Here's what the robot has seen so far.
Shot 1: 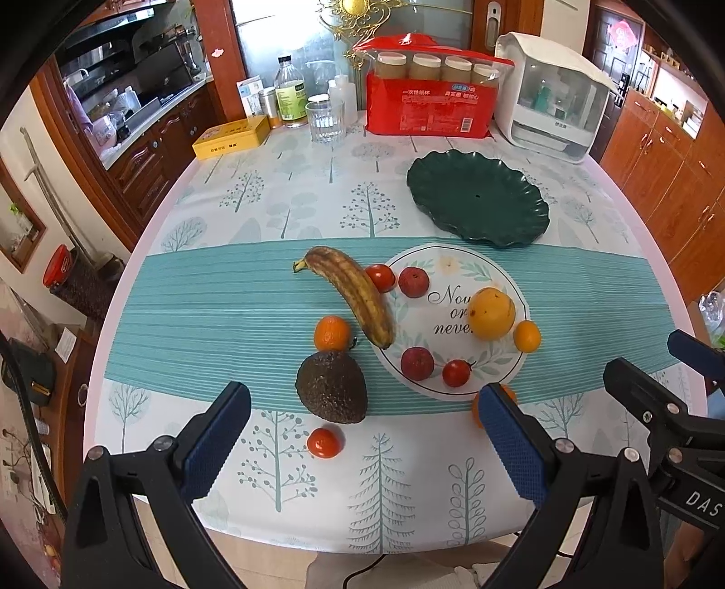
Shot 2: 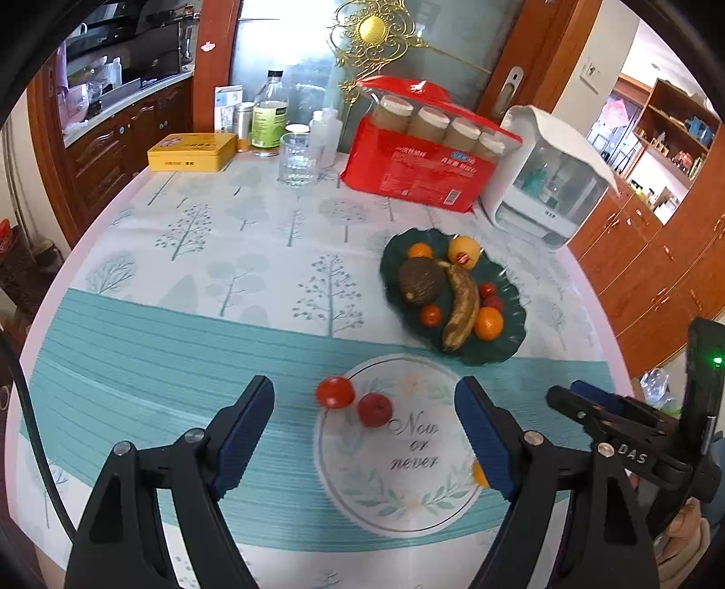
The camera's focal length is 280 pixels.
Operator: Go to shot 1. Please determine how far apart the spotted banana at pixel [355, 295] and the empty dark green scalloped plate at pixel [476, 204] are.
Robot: approx. 264 mm
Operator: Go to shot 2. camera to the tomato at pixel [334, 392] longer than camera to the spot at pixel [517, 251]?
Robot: no
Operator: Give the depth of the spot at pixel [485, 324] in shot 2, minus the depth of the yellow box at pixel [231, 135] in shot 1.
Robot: -165 mm
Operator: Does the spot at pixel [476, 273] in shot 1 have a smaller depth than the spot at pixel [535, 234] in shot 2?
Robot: yes
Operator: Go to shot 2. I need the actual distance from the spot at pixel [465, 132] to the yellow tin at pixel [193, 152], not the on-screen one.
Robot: approx. 507 mm
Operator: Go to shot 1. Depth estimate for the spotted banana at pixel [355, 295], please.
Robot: approx. 281 mm
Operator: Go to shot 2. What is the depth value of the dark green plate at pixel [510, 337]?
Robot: approx. 356 mm
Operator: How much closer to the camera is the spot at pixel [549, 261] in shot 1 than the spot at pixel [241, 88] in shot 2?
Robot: 107 mm
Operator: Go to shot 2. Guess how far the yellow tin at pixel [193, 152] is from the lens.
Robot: approx. 405 mm
